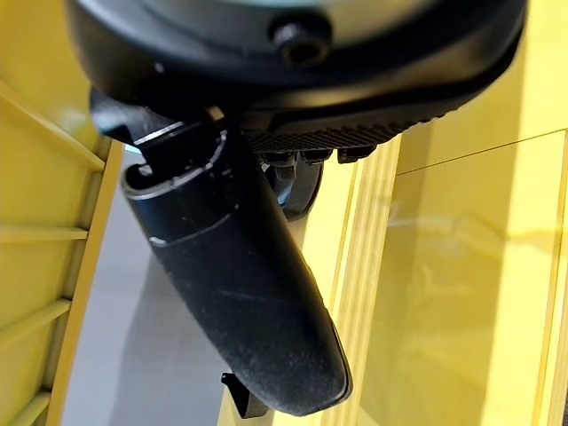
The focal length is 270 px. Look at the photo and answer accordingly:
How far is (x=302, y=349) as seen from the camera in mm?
77

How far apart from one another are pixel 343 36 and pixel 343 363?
0.094m

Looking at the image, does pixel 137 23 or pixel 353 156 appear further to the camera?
pixel 353 156

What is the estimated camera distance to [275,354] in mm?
76

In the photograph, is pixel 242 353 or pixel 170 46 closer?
pixel 170 46

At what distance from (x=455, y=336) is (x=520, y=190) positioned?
0.962 ft

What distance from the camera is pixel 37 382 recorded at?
444mm

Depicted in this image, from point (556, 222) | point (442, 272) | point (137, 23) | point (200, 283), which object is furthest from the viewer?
point (442, 272)

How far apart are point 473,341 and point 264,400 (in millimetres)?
550

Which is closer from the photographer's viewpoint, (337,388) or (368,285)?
(337,388)

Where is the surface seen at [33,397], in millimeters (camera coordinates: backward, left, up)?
(-438, 431, -303)

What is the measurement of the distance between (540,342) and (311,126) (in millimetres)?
539

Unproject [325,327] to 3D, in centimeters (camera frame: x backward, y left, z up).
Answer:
(-8.2, -1.3, -3.3)

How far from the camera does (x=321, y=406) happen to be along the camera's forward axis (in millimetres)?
88

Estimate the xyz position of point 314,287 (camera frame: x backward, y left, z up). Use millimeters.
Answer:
(-80, -9, -20)

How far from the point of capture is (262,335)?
7.2 centimetres

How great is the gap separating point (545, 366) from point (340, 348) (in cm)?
49.2

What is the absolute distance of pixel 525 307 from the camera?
0.416 meters

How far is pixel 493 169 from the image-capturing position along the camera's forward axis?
1.673 feet

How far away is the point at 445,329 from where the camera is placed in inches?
20.88

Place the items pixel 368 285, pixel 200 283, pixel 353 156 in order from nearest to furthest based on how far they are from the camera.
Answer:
pixel 200 283 → pixel 353 156 → pixel 368 285

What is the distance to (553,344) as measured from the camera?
37.4cm
